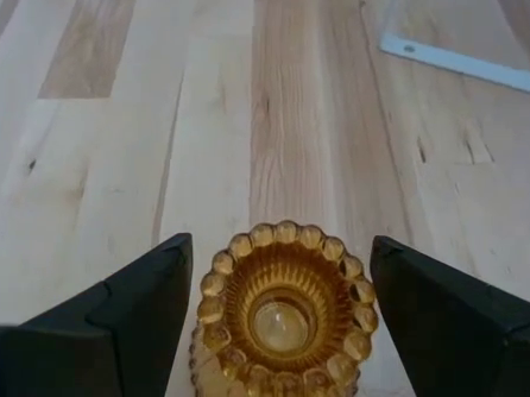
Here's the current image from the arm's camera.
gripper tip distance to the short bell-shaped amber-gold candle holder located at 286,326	0.9 inches
